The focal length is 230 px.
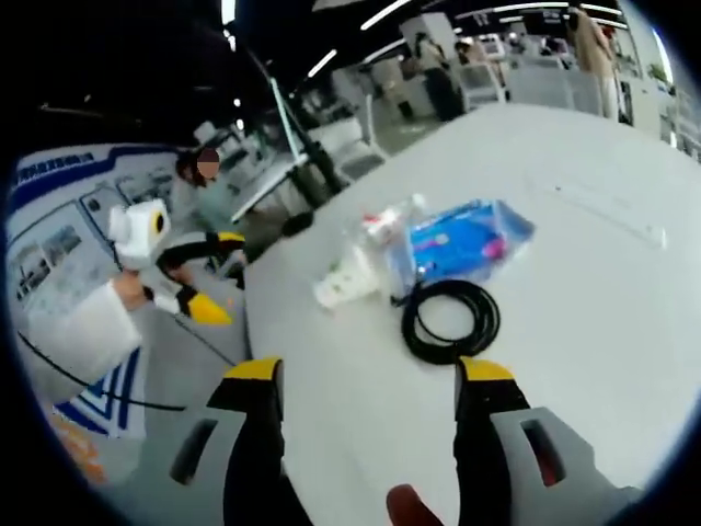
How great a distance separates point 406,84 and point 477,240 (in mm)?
4256

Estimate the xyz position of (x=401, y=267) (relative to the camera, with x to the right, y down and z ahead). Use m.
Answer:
(0.053, 0.017, 0.324)

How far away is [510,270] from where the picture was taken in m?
0.254

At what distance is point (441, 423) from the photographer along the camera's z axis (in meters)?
0.174

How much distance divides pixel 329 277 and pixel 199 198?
1630 millimetres

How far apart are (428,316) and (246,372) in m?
0.229

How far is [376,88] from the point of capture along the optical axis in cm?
356.8

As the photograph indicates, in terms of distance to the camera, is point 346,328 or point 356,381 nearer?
point 356,381

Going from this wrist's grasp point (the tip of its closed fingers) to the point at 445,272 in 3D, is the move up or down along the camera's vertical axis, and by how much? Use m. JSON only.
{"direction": "up", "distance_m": 0.035}

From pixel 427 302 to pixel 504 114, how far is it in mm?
784

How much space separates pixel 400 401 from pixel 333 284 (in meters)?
0.174

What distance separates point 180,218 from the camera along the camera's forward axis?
4.372ft

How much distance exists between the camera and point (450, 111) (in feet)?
9.417

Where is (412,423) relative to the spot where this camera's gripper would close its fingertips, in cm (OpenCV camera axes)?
(3.8, 11.4, 5.9)

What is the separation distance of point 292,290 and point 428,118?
13.559 ft

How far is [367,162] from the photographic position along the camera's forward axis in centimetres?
154.9

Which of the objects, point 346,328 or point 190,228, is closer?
point 346,328

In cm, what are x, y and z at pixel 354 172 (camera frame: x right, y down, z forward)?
(-6.4, -57.8, 153.8)

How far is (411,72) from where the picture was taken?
116.60 inches

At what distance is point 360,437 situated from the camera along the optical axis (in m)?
0.194

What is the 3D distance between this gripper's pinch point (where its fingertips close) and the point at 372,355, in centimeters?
15.3

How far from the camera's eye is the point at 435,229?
0.310 m

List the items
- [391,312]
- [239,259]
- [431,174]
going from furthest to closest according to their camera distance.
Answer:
1. [239,259]
2. [431,174]
3. [391,312]

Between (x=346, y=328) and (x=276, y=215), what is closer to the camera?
(x=346, y=328)

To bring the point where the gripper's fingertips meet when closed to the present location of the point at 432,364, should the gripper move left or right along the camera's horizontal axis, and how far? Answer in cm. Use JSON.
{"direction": "right", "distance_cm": 6.1}

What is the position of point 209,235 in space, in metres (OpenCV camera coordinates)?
(-0.226, -0.031, 0.287)

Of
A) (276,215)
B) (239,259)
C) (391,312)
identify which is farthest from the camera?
(276,215)
